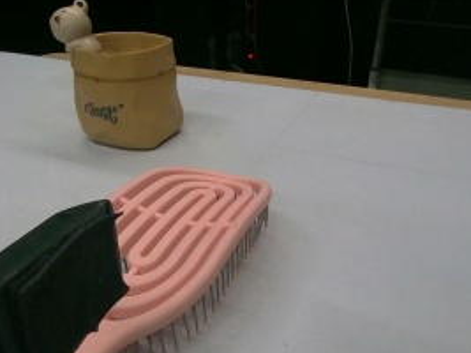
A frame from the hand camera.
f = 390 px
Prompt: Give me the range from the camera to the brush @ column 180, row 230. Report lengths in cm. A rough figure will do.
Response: ~17 centimetres

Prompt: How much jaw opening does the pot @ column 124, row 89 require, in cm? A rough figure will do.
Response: ~8 centimetres

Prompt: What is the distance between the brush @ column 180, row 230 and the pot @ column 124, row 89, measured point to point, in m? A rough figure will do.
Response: ~0.16 metres

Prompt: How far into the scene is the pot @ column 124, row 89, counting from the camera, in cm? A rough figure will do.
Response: ~28 centimetres

